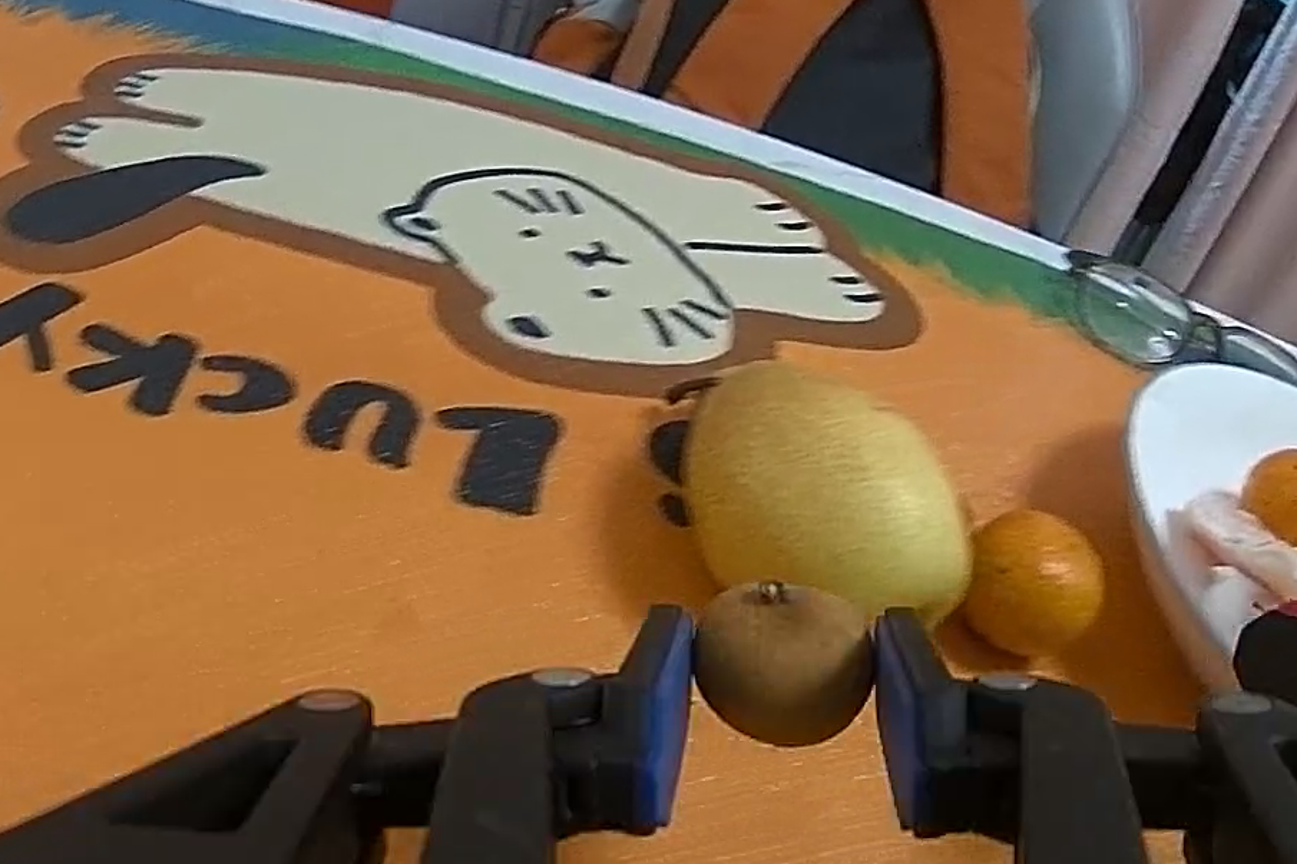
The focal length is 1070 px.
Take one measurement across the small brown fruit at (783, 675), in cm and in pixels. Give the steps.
Actual span ≈ 2.3 cm
Endpoints: (783, 583), (783, 748)
Apparent span = 748 - 583 = 165 px
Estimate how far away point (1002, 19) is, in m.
0.731
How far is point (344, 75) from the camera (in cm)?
40.8
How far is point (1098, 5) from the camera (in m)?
0.770
